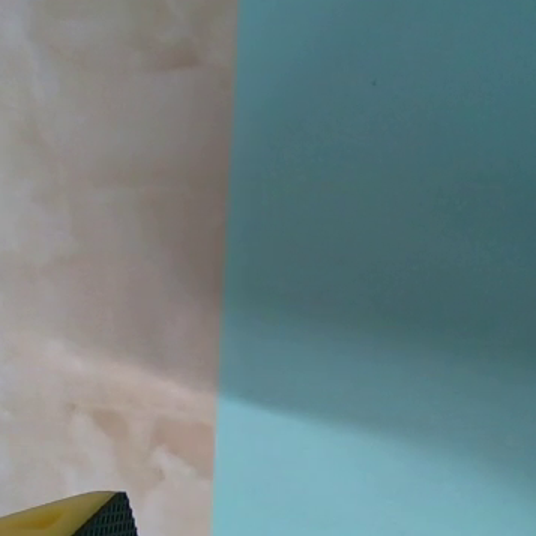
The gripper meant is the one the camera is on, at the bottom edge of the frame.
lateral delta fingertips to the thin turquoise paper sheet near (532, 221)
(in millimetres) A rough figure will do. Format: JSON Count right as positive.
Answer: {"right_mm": 24}
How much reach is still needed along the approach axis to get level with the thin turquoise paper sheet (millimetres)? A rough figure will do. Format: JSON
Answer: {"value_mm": 11}
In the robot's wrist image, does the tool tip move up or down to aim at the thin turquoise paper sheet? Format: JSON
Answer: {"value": "up"}
